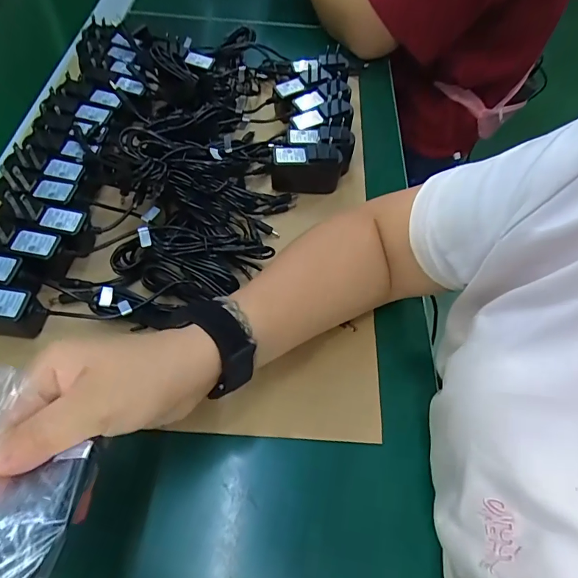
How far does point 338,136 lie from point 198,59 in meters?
0.22

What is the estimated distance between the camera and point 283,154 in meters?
0.43

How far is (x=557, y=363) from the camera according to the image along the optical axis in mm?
186

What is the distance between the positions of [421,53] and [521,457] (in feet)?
2.69

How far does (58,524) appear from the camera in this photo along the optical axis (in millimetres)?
174

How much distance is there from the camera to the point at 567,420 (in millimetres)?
182

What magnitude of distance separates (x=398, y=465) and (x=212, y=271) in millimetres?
233

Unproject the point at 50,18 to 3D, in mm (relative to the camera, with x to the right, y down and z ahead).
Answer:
(-650, -739, 1141)

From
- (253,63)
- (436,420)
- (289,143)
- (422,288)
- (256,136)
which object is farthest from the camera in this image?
(253,63)

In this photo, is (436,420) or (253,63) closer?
(436,420)

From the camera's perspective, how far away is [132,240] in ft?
1.24

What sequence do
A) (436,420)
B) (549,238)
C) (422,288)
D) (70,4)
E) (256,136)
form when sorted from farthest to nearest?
(70,4) > (256,136) > (422,288) > (436,420) > (549,238)

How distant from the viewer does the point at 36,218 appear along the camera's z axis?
14.37 inches

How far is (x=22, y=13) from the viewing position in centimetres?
110.9

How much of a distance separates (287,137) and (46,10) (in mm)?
1107

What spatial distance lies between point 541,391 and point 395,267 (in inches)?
6.24

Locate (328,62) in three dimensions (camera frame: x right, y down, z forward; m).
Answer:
(0.048, -0.278, 0.514)

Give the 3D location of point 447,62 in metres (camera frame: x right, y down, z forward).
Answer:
(0.242, -0.346, 0.640)

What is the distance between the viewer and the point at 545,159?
0.715ft

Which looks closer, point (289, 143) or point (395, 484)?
point (395, 484)

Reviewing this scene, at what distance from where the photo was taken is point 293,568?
1.104 ft

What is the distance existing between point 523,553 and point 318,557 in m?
0.20
